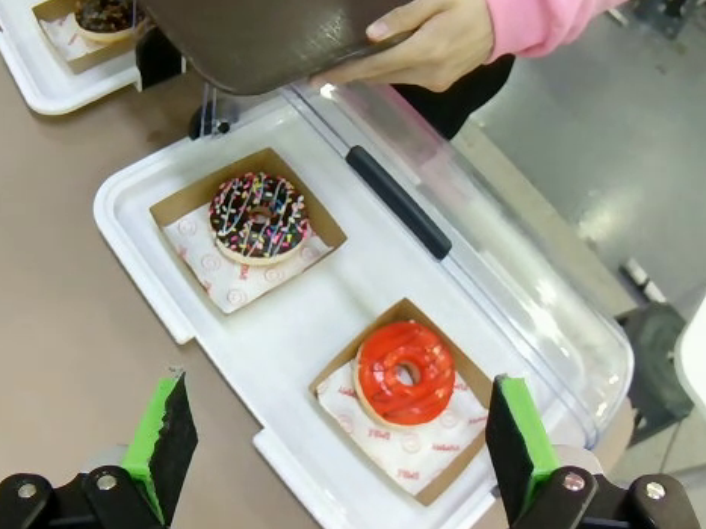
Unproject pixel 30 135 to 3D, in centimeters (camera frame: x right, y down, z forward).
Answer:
(-35.1, -13.8, 51.3)

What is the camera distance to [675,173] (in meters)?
2.318

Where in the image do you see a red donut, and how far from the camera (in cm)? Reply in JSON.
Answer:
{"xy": [404, 374], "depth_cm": 48.0}

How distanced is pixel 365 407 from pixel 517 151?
1805 millimetres

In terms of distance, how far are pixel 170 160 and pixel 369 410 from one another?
12.03 inches

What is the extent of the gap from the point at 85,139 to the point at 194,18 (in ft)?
0.797

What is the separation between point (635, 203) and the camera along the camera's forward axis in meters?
2.131

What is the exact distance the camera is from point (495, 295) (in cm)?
56.2

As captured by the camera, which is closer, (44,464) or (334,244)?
(44,464)

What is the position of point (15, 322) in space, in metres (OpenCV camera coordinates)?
(-0.306, 0.057, 0.431)

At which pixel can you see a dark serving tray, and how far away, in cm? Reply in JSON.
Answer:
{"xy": [254, 0], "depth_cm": 38.6}

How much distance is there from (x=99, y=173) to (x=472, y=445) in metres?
0.453

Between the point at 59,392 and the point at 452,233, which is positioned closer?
the point at 59,392

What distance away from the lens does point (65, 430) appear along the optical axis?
0.406 m

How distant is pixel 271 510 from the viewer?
0.425 metres

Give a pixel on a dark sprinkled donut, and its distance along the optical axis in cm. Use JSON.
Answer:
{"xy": [260, 216], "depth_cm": 49.8}

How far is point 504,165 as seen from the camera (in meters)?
2.007

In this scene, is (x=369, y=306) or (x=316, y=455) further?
(x=369, y=306)

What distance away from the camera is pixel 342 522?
0.418m

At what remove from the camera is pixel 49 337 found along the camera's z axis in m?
0.435
